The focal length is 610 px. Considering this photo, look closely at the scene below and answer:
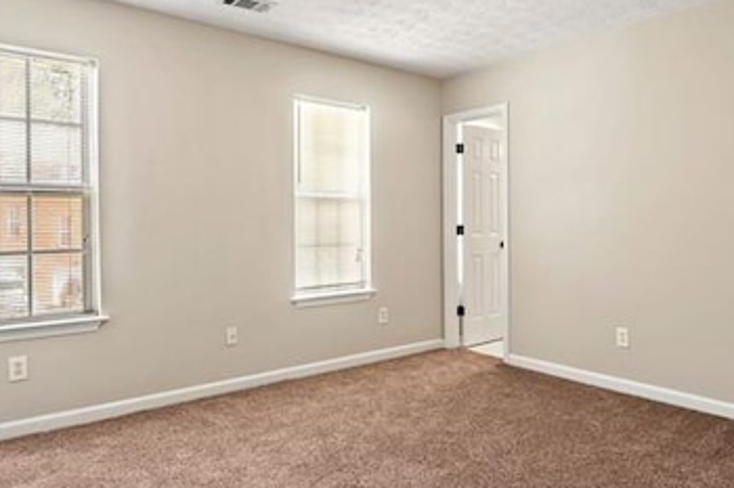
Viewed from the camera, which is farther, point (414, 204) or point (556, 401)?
point (414, 204)

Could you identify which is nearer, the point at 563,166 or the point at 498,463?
the point at 498,463

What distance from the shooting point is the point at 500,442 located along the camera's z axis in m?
3.16

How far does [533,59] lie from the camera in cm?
453

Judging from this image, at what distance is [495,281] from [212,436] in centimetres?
326

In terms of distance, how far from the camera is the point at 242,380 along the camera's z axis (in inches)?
167

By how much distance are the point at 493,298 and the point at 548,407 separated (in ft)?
6.94

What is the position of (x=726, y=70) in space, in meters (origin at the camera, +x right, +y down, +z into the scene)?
(2.12, -1.02, 3.42)

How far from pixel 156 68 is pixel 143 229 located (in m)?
1.00

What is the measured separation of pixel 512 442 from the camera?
10.4ft

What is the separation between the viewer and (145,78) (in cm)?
380

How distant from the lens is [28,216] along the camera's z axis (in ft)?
11.4

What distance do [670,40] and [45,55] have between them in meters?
3.69

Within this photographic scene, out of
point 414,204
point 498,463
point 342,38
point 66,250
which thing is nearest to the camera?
point 498,463

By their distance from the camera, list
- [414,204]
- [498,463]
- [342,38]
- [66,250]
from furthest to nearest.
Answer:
1. [414,204]
2. [342,38]
3. [66,250]
4. [498,463]

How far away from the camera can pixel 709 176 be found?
11.6 ft

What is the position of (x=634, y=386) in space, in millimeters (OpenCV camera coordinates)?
(1782, 943, 3970)

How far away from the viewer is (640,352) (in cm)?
394

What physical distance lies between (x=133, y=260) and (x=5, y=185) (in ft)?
2.55

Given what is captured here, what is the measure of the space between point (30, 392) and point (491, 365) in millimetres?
3114

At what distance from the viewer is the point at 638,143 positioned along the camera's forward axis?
3.90 metres

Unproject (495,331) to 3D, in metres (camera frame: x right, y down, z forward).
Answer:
(1.25, 0.84, 5.81)

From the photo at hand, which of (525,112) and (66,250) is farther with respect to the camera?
(525,112)
